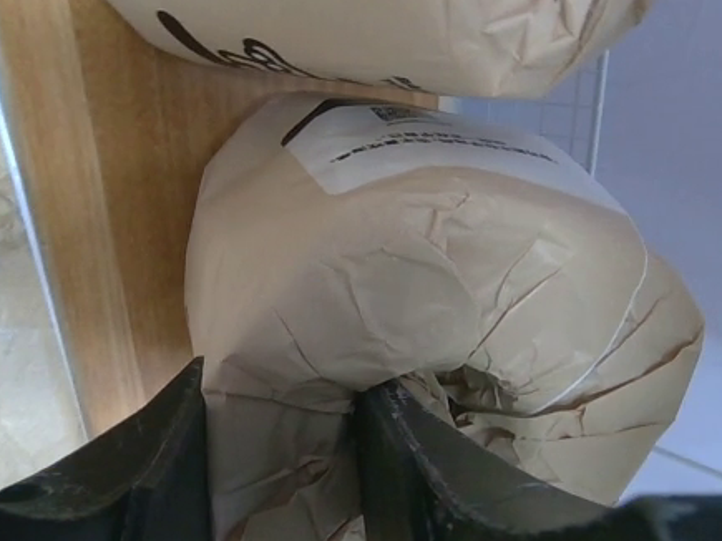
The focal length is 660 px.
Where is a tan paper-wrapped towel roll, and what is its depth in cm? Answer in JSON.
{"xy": [377, 241], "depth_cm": 11.4}
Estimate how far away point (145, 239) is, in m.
0.205
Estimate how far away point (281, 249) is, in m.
0.120
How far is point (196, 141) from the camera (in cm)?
20.9
